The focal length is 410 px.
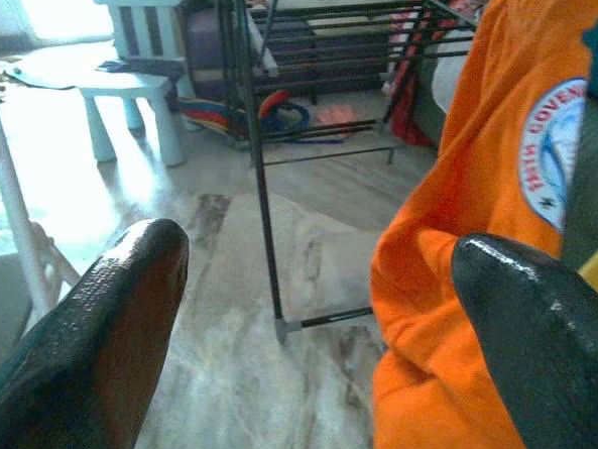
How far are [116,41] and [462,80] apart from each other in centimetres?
138.6

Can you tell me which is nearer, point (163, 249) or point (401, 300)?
point (163, 249)

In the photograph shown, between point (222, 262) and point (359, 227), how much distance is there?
0.393 metres

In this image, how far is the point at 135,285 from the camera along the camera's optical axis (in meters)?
0.071

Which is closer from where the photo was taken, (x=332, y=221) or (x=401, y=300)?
(x=401, y=300)

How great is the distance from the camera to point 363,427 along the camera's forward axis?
30.76 inches

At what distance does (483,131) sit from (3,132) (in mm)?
489

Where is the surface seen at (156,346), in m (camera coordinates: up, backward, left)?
(-0.025, -0.083, 0.029)

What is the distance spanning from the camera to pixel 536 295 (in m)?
0.071

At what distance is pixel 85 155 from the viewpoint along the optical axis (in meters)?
1.417

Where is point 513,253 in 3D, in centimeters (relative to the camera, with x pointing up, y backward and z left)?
(-0.6, -8.2, -4.3)

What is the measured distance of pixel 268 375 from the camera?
0.849 metres

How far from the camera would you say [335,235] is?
1.140 meters

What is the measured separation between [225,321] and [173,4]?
1.000m

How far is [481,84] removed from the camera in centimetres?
27.1

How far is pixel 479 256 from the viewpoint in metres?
0.091

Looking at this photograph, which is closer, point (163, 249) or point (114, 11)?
point (163, 249)

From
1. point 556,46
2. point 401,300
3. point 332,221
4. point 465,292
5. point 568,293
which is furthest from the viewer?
point 332,221

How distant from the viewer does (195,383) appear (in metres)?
0.834

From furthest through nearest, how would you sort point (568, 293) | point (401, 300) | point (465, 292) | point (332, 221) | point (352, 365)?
point (332, 221) → point (352, 365) → point (401, 300) → point (465, 292) → point (568, 293)

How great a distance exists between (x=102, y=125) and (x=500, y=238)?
4.828 feet

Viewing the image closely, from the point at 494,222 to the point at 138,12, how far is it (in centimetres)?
141.0

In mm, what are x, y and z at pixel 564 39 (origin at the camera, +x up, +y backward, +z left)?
(91, -201, -131)
